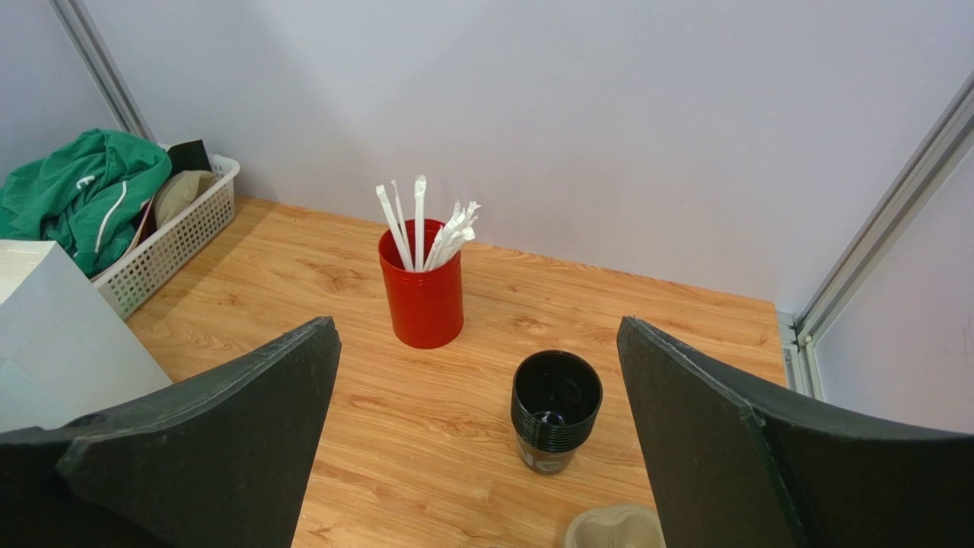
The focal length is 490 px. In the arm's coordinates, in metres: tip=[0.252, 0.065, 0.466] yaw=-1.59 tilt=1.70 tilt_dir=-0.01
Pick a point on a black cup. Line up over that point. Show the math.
Black cup: at (556, 394)
Spot straight below the gripper: below the image
Error right in the image ~ 0.083 m
Error up in the image ~ 0.207 m
Image right, in the arm's axes = (cos(yaw), sin(yaw)) = (cos(-1.59), sin(-1.59)) = (-0.019, -1.000)
Image up, in the arm's axes = (-sin(yaw), cos(yaw)) = (1.000, -0.019)
Move = error right * image right + error up * image up = 0.083 * (-0.019, -1.000) + 0.207 * (1.000, -0.019) = (0.205, -0.087) m
Target = tip + move = (0.252, 0.065) + (0.205, -0.087) = (0.457, -0.022) m
Distance to move = sqrt(0.205**2 + (-0.087)**2) = 0.223 m
Lined up before moving (within 0.02 m)? 0.223 >= 0.02, so no
